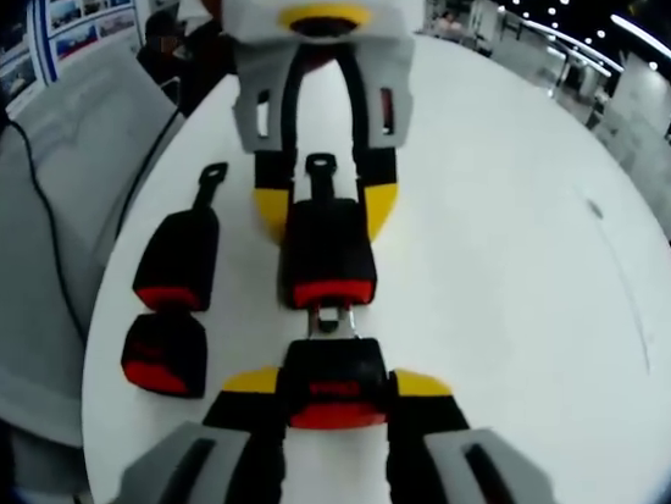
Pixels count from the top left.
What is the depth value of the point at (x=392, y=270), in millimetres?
Close to 177 millimetres.

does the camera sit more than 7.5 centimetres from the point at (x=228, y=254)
Yes.

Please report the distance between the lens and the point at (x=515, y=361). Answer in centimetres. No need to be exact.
Depth: 14 centimetres.

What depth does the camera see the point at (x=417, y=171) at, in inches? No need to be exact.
That's 10 inches.

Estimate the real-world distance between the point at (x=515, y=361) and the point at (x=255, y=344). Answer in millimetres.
Estimated: 177 millimetres.

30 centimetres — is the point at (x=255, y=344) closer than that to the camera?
Yes.

